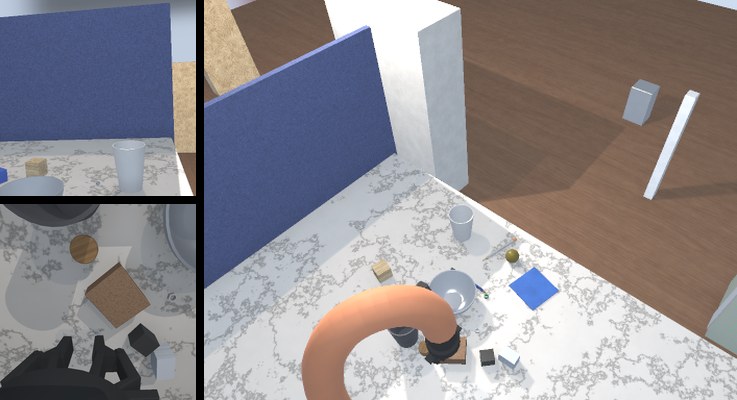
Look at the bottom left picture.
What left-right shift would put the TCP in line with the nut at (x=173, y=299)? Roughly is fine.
12 centimeters to the right
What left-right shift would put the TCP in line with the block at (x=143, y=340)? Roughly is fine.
8 centimeters to the right
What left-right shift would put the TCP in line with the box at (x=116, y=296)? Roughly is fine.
3 centimeters to the right
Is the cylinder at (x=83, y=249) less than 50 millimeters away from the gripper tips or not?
no
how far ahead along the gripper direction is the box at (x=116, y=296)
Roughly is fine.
about 6 centimeters
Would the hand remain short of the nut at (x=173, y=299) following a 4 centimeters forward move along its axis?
yes
